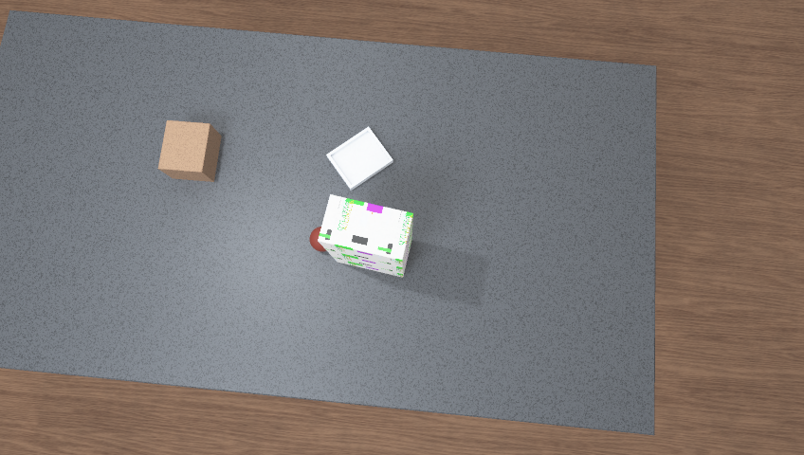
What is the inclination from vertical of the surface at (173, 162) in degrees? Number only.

90

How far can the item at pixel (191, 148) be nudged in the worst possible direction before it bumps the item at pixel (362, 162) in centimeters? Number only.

18.0

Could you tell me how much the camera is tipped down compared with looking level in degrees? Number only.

79

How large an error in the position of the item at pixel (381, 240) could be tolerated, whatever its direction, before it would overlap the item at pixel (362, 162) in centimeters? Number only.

5.8

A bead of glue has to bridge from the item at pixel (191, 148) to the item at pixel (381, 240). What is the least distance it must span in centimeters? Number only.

23.1

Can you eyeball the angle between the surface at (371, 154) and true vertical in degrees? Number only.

90

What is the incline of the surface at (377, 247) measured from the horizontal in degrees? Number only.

0

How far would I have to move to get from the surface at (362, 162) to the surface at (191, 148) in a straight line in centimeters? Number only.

26.7

